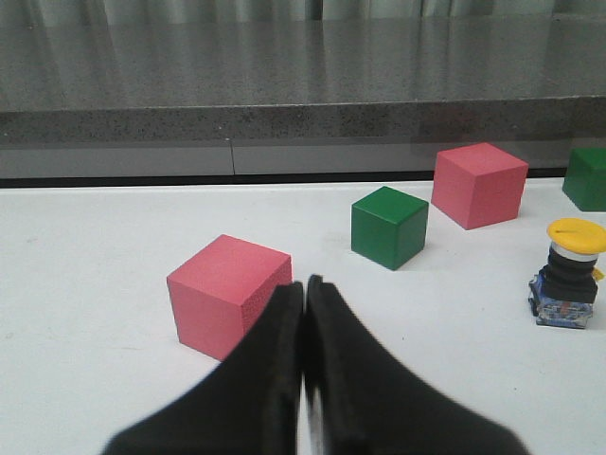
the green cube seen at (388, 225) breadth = 72 mm.
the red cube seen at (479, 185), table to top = 60 mm.
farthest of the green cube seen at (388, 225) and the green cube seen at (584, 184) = The green cube seen at (584, 184).
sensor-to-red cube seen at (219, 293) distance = 291 mm.
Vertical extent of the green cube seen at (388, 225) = 50 mm.
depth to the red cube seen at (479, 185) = 431 mm.
